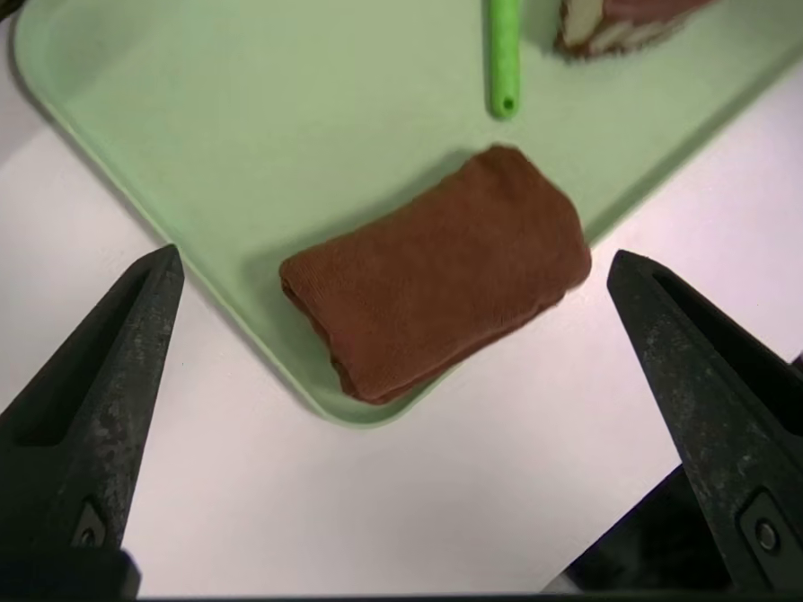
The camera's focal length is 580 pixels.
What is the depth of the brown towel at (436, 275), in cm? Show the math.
True size ≈ 12.8 cm
Opposite edges: (323, 339), (569, 200)
Size in the image = √((569 − 323)² + (339 − 200)²) = 283 px
Distance = focal length × true size ÷ size in the image = 580 × 12.8 ÷ 283 = 26.2 cm
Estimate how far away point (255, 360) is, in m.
0.30
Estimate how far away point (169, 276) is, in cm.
11.5
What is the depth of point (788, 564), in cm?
7.5
